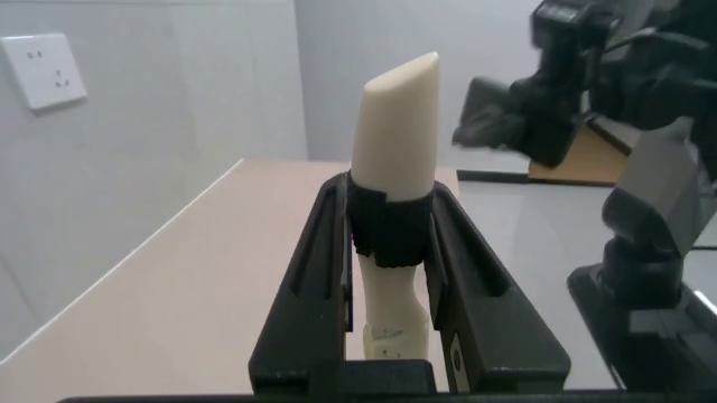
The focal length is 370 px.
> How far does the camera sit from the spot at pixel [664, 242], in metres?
0.431 metres
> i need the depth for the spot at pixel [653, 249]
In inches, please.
17.4 inches
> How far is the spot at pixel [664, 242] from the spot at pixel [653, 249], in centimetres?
1.5 centimetres
